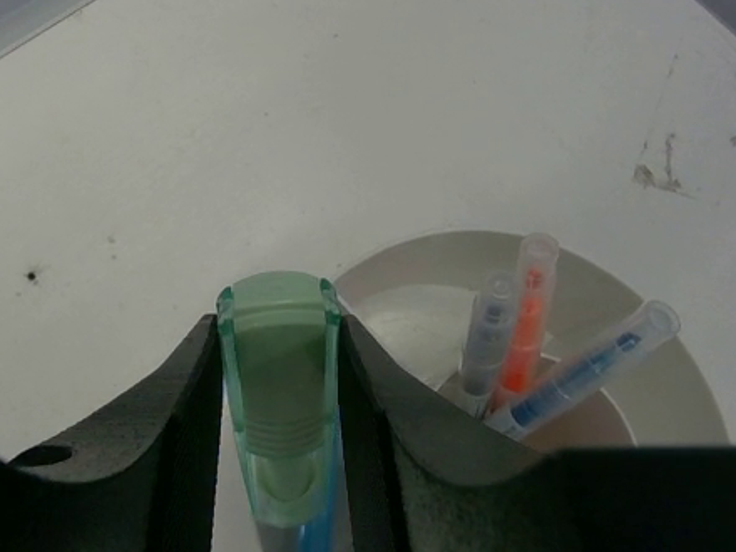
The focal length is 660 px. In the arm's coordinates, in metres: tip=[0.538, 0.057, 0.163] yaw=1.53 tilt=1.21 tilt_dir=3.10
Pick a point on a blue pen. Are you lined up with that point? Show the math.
Blue pen: at (316, 532)
Where the gripper would land, going straight down: (281, 320)
Offset right in the image ≈ 0.009 m
Offset up in the image ≈ -0.050 m
Image right, in the arm's axes = (cos(yaw), sin(yaw)) = (cos(1.53), sin(1.53)) = (0.041, 0.999)
Image up, in the arm's axes = (-sin(yaw), cos(yaw)) = (-0.999, 0.041)
Move = offset right * image right + offset up * image up = 0.009 * (0.041, 0.999) + (-0.050) * (-0.999, 0.041) = (0.050, 0.007) m
Goal = tip + move = (0.538, 0.057) + (0.050, 0.007) = (0.588, 0.064) m
Length of the move = sqrt(0.050^2 + 0.007^2) = 0.050 m
Lined up (within 0.02 m)? 0.050 >= 0.02, so no
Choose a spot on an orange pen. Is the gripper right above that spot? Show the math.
Orange pen: at (514, 373)
Where the gripper would land, going straight down: (281, 320)
Offset right in the image ≈ 0.060 m
Offset up in the image ≈ -0.009 m
Image right, in the arm's axes = (cos(yaw), sin(yaw)) = (cos(1.53), sin(1.53)) = (0.041, 0.999)
Image up, in the arm's axes = (-sin(yaw), cos(yaw)) = (-0.999, 0.041)
Move = offset right * image right + offset up * image up = 0.060 * (0.041, 0.999) + (-0.009) * (-0.999, 0.041) = (0.011, 0.060) m
Goal = tip + move = (0.538, 0.057) + (0.011, 0.060) = (0.549, 0.117) m
Length of the move = sqrt(0.011^2 + 0.060^2) = 0.061 m
Lined up (within 0.02 m)? 0.061 >= 0.02, so no
